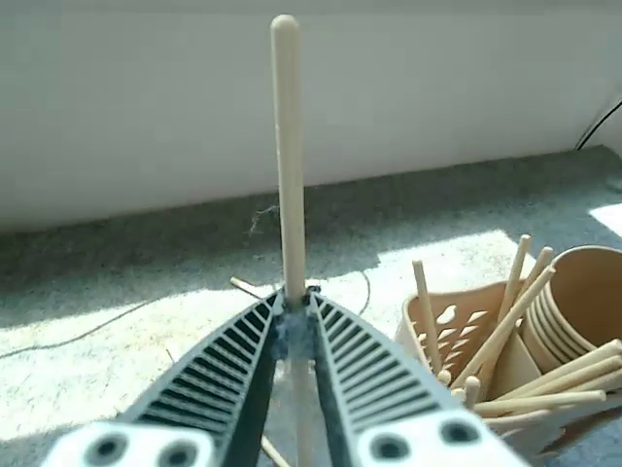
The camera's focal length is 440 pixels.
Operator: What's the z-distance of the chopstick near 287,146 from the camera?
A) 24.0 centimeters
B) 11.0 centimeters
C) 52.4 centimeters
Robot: B)
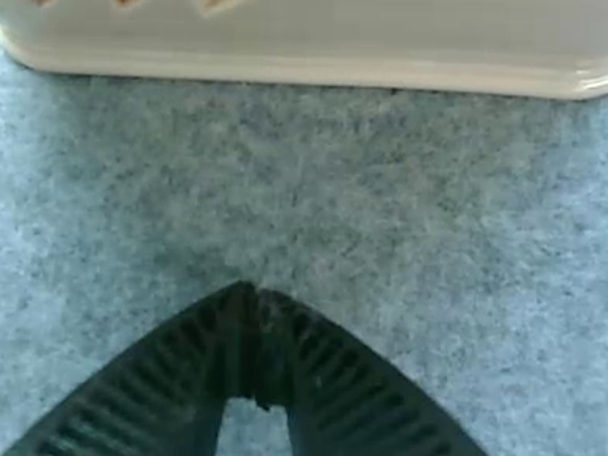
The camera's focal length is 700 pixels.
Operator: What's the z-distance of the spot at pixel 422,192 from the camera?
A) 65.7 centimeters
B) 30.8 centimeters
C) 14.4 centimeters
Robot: C)
